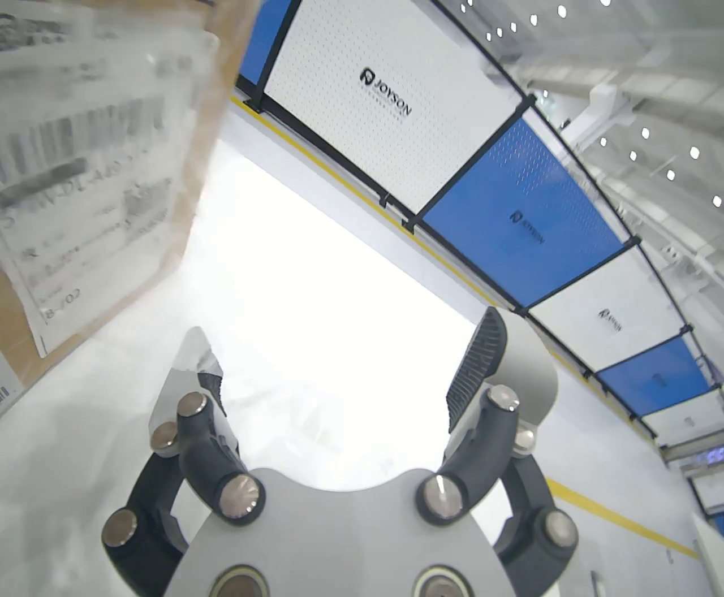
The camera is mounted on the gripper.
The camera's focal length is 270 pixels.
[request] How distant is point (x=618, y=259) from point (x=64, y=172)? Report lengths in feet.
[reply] About 10.3 feet.
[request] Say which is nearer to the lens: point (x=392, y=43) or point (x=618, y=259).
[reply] The nearer one is point (x=392, y=43).
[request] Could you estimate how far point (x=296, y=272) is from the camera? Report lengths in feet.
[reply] The depth is 0.8 feet.
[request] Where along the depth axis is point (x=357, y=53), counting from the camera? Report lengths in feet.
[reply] 5.2 feet.
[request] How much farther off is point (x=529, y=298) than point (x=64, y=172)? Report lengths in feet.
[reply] Depth difference is 8.2 feet.
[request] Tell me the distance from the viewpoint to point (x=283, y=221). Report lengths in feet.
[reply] Around 0.9 feet.
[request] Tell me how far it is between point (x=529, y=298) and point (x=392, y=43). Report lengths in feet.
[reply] The distance is about 7.7 feet.
